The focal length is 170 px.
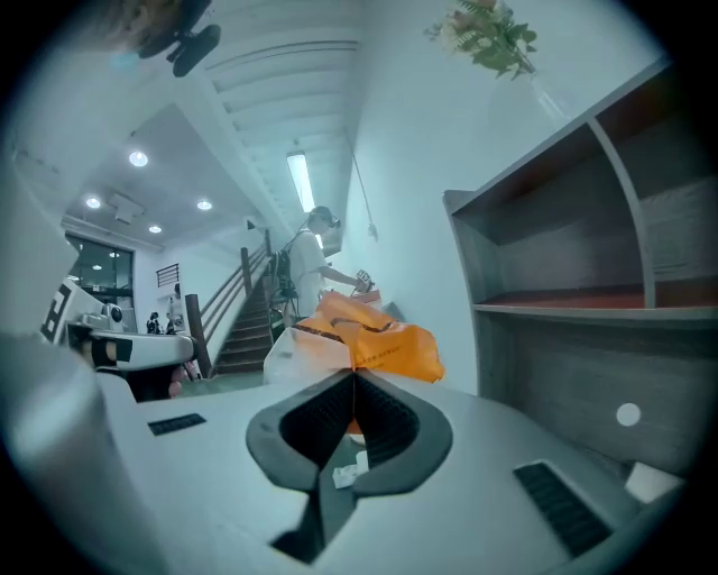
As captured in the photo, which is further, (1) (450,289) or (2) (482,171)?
(1) (450,289)

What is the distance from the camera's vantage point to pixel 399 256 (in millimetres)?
1039

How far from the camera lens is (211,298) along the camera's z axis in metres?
2.801

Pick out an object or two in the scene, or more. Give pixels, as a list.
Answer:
- staircase (238, 329)

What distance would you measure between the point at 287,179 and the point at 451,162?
2564 millimetres

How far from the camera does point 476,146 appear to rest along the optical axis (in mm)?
320

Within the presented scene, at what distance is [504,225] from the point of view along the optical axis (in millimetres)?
316

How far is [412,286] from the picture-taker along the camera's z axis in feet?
3.117

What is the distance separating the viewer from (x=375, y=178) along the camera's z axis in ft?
3.710

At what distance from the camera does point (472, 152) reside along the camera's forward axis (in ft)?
1.112

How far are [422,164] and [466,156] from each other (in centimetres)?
25.0

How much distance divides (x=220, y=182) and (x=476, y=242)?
3.077 metres

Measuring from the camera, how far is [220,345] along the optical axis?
102.42 inches

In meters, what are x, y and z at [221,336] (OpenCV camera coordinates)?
(-2.702, 1.004, 2.784)

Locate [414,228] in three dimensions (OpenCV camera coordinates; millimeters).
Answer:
(281, -282, 789)

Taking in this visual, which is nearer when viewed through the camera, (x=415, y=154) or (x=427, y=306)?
(x=415, y=154)

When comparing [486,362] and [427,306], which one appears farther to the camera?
[427,306]

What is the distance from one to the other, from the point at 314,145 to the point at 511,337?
2.478 meters
